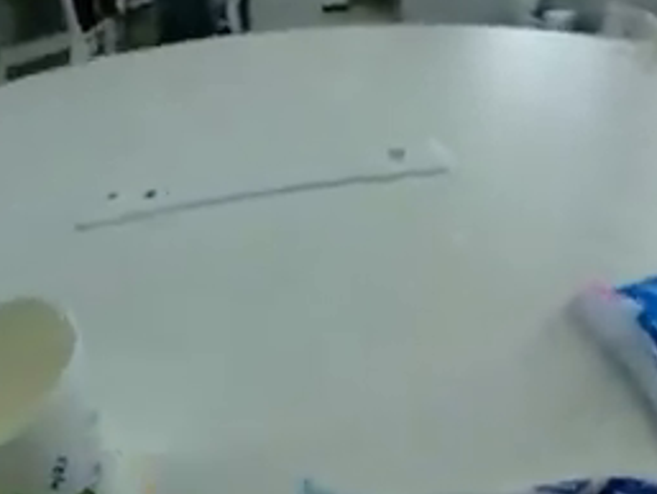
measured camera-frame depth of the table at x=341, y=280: 0.30 m
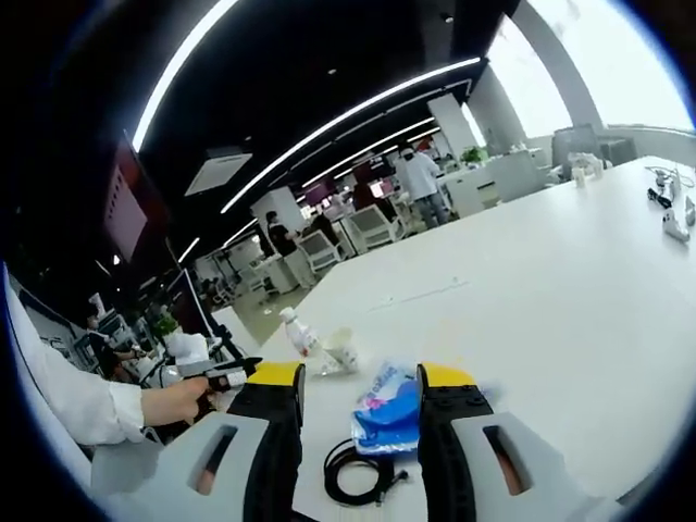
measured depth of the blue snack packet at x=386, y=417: 0.26 m
